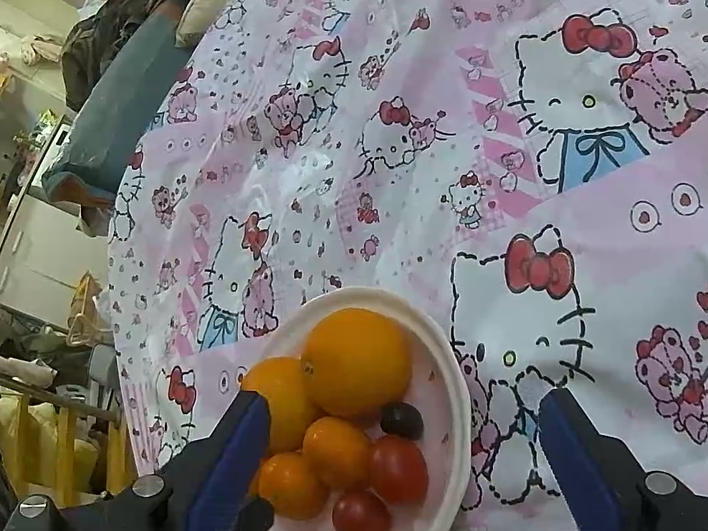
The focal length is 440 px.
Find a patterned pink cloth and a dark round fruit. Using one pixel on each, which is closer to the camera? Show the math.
Patterned pink cloth: pixel (650, 81), depth: about 19.2 cm
Dark round fruit: pixel (399, 418), depth: about 22.4 cm
Comparison: 19.2 < 22.4
Closer to the camera: patterned pink cloth
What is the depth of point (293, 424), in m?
0.25
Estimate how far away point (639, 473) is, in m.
0.07
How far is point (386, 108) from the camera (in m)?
0.30
